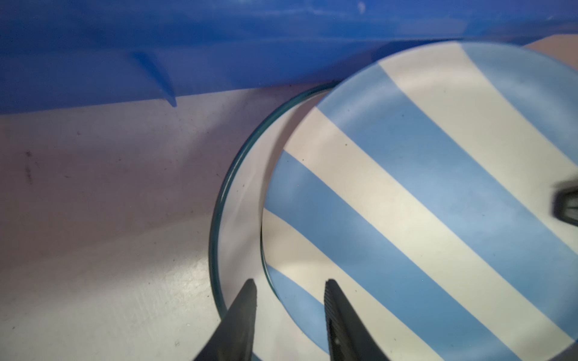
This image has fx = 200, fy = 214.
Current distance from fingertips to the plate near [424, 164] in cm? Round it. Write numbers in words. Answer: Nine centimetres.
